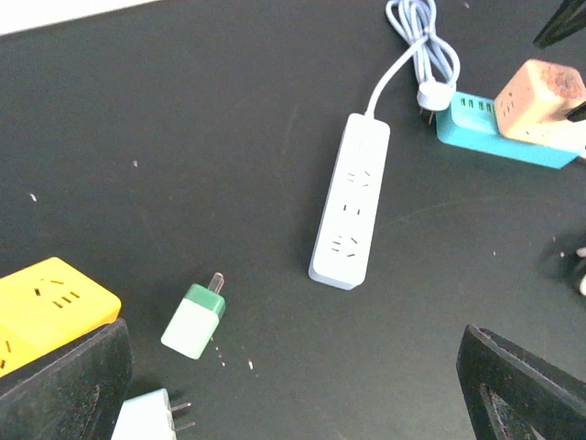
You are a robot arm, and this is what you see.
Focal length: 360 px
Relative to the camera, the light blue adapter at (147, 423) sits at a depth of nine inches.
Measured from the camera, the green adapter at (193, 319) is ten inches away.
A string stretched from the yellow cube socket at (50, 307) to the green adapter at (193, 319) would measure three inches.
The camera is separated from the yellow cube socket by eight inches.
